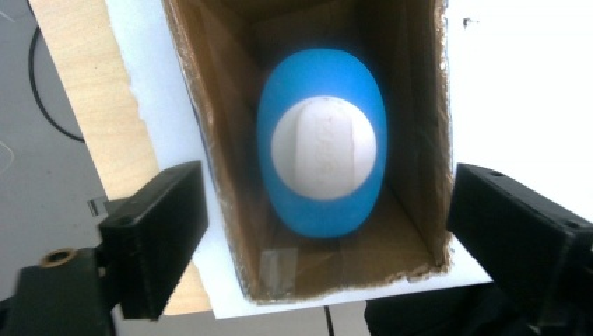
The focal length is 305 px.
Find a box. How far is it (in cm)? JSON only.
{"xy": [223, 168], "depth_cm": 13.0}
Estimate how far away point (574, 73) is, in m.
0.258
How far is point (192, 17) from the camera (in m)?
0.122
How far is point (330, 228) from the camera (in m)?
0.123
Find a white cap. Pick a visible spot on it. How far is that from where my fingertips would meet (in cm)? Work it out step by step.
Where the fingertips would meet: pixel (322, 188), depth: about 11.4 cm
White cap: pixel (323, 147), depth: about 8.8 cm
Forward = object depth - fingertip depth = 8.8 - 11.4 = -2.6 cm
Right of the fingertips: about -0.2 cm
Down from the fingertips: about -1.3 cm
Total distance = sqrt(forward^2 + right^2 + down^2) = sqrt((-2.6)^2 + (-0.2)^2 + (-1.3)^2) = 2.9 cm
